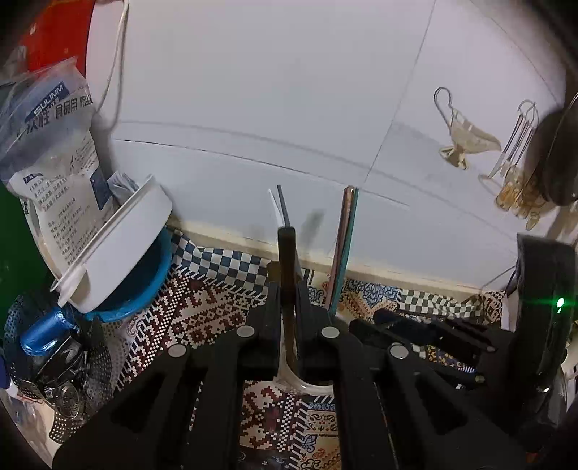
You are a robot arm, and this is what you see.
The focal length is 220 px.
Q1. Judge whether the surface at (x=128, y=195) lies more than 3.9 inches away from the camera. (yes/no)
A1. Yes

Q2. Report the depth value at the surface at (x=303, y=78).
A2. 7.0 inches

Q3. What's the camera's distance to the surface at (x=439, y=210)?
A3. 10.2 inches

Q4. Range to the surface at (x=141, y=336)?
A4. 8.7 inches

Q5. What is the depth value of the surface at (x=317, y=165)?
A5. 9.6 inches

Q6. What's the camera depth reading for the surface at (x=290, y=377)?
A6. 6.4 inches

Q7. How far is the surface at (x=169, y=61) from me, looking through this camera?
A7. 6.4 inches

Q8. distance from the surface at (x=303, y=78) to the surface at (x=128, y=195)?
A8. 8.5 inches

